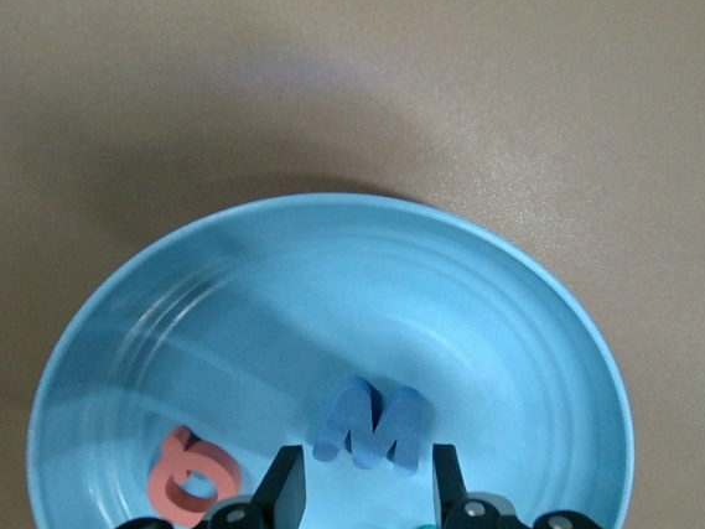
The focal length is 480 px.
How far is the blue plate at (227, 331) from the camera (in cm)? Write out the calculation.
Actual size ≈ 17.9 cm
Opposite edges: (39, 390), (623, 390)
Size in the image = 623 − 39 = 584 px
Distance = focal length × actual size ÷ size in the image = 480 × 17.9 ÷ 584 = 14.7 cm
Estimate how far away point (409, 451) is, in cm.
16.4
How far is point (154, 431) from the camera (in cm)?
16.7
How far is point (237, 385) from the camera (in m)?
0.165
